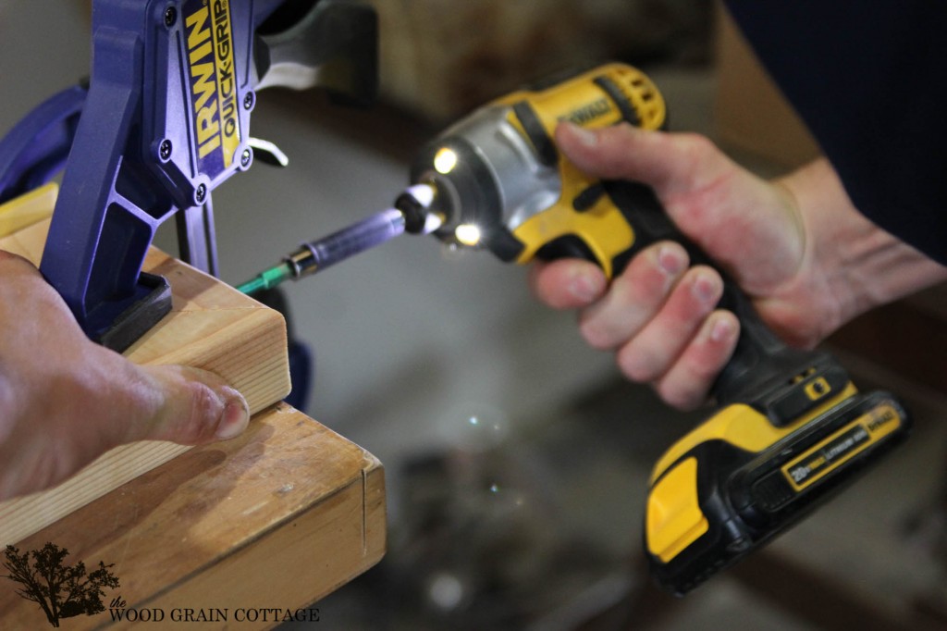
(1) Estimate the camera's range to the yellow and black battery pack. Round it.
Solution: 19 in, roughly.
(2) How big is the yellow and black battery pack along its longest side? Round it.
Solution: Maybe 4 in.
